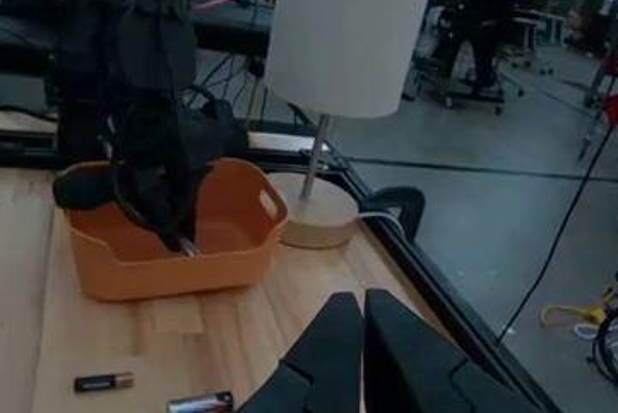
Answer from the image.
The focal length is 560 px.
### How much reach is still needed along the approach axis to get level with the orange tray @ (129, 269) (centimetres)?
Around 34.8 centimetres to go.

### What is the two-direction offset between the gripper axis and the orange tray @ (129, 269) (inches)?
Move the gripper 6.1 inches to the left and 6.3 inches down.

